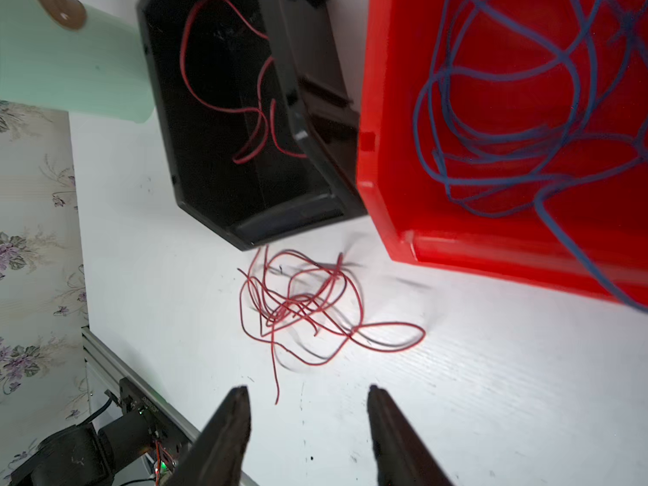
Is the black bin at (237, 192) right of the gripper or left of it?
[A] left [B] right
A
From the camera, how far is the black bin?
[A] 238 mm [B] 148 mm [C] 618 mm [D] 384 mm
A
Give the vertical distance between the gripper's pointing direction and the black bin in the hand-mounted camera view. No need to be exact.
up: 13 mm
